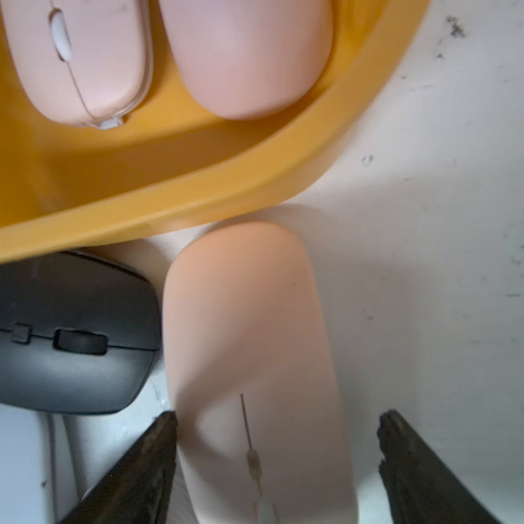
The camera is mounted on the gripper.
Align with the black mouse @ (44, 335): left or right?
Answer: left
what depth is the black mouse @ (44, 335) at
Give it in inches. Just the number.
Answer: 4.0
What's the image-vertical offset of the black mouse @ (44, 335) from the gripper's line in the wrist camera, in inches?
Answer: 0.8 up
